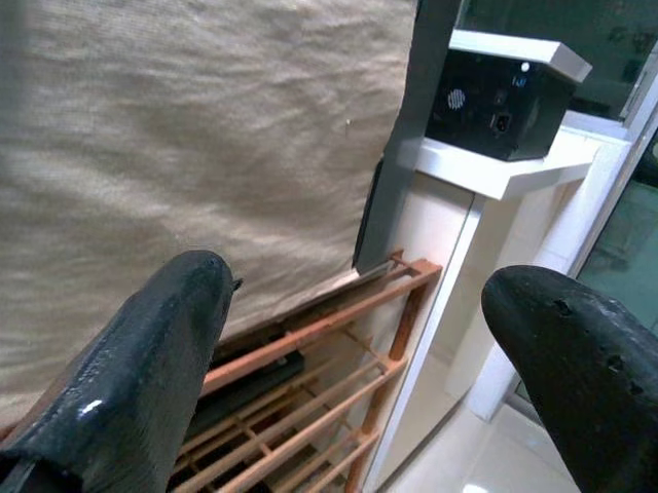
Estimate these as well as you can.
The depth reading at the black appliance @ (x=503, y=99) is 588 mm.
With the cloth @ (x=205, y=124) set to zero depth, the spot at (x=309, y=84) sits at 45 mm.
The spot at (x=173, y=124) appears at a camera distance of 228 mm.
